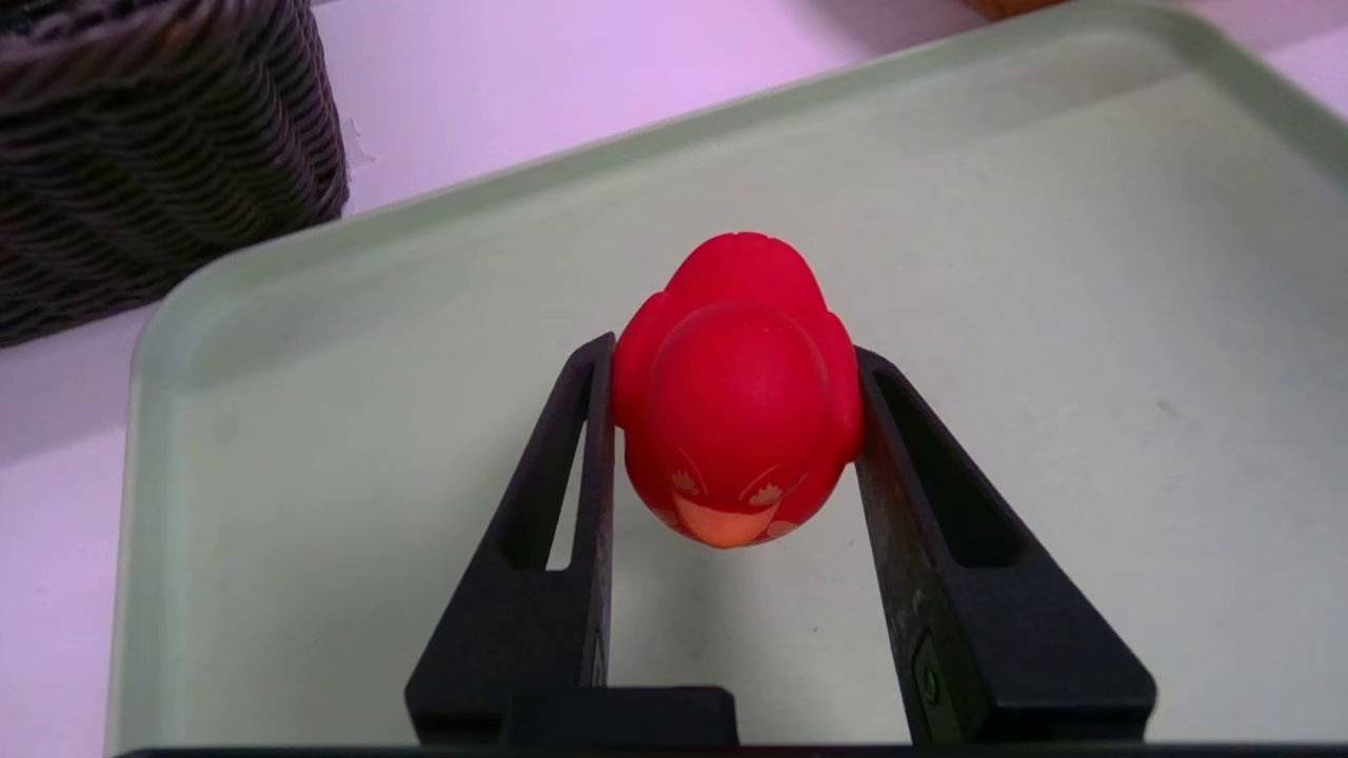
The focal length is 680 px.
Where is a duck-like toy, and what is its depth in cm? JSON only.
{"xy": [738, 391], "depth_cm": 9.9}
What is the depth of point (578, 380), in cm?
12.4
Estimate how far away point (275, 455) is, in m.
0.197
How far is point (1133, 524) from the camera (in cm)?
16.9
